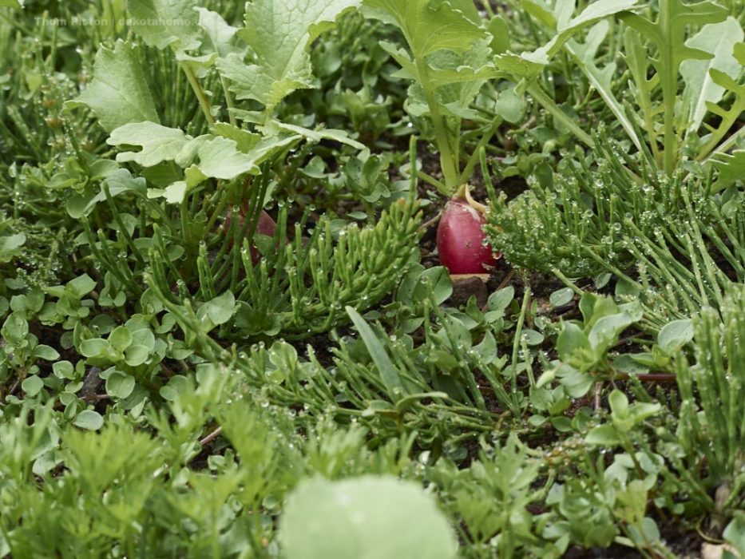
<question>Report the point-to-point distance between the broad green leaf at 702,68 and the green stem at 439,131.
(1) 3 inches
(2) 2 inches
(3) 8 inches
(4) 5 inches</question>
<answer>4</answer>
